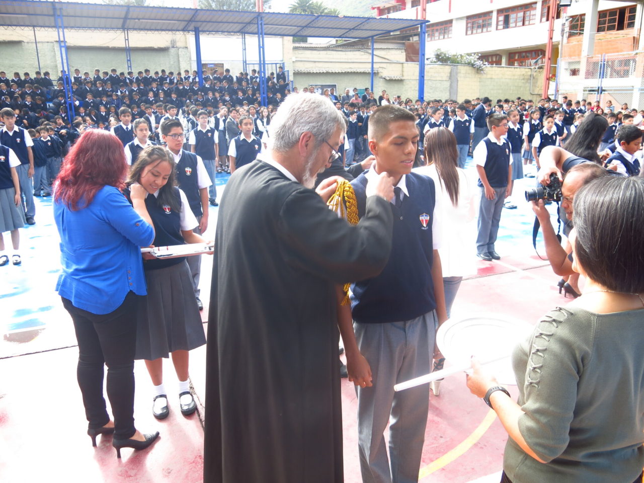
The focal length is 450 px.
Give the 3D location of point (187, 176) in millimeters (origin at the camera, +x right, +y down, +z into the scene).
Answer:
(-1362, -659, 4586)

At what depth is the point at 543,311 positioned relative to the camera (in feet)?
14.5

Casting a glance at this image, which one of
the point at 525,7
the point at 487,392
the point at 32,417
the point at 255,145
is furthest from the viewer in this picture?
the point at 525,7

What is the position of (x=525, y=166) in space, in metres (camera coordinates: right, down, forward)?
(5.92, -2.19, 13.20)

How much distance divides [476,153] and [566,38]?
29255 mm

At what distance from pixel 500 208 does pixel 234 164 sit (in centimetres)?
456

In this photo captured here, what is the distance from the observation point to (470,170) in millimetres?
12633

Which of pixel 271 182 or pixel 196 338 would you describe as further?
pixel 196 338

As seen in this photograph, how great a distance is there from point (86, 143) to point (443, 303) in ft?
6.33

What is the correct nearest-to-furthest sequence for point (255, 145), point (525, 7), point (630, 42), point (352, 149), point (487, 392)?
point (487, 392) → point (255, 145) → point (352, 149) → point (630, 42) → point (525, 7)

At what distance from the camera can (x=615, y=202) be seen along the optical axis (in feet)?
3.35

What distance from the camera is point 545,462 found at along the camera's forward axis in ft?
3.63

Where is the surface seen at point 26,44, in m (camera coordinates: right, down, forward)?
(-13.84, -9.22, 21.22)

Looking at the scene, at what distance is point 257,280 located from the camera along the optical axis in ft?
4.76

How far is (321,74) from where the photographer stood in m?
27.0

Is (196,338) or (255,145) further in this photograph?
(255,145)

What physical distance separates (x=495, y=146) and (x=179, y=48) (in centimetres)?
2283

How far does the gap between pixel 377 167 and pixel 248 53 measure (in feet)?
88.4

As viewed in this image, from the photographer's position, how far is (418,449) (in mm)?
2150

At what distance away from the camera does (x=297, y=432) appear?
155 cm

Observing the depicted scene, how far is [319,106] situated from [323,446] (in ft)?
3.86

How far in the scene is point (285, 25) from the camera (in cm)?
1764

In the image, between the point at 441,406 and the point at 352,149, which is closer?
the point at 441,406
